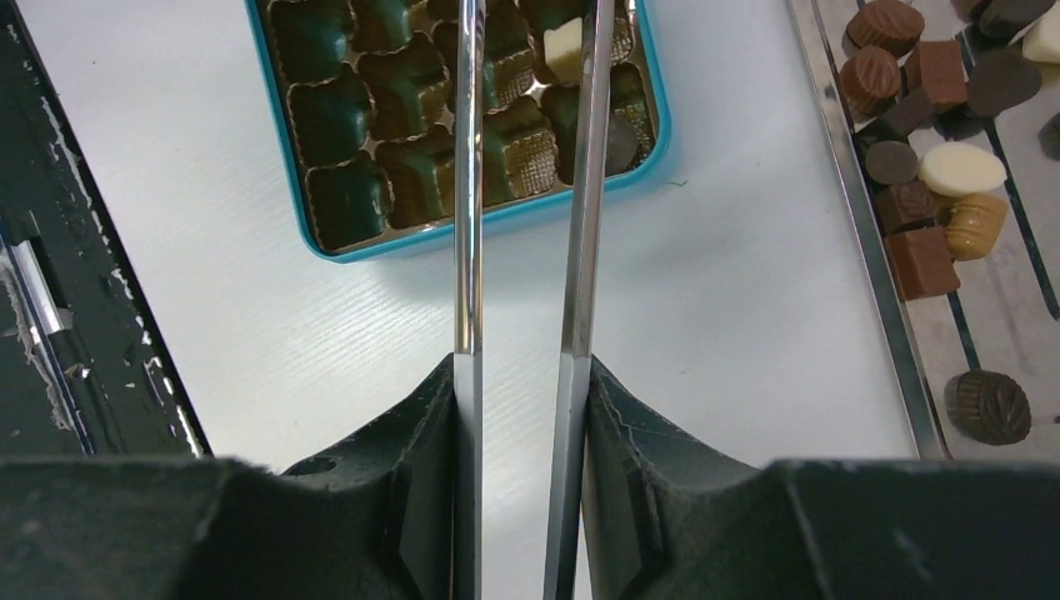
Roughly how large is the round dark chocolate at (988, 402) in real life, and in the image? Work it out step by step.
True size ≈ 3.4 cm
Opposite edges: (988, 371), (988, 444)
Apparent size = 444 − 371 = 73 px
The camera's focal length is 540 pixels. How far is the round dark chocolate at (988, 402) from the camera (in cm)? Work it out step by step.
Depth = focal length × true size / apparent size = 540 × 3.4 / 73 = 25.2 cm
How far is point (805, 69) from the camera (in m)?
0.309
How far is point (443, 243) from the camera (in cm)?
31.2
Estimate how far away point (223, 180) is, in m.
0.342
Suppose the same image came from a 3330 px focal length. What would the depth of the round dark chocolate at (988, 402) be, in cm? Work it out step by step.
Depth = focal length × true size / apparent size = 3330 × 3.4 / 73 = 155.1 cm
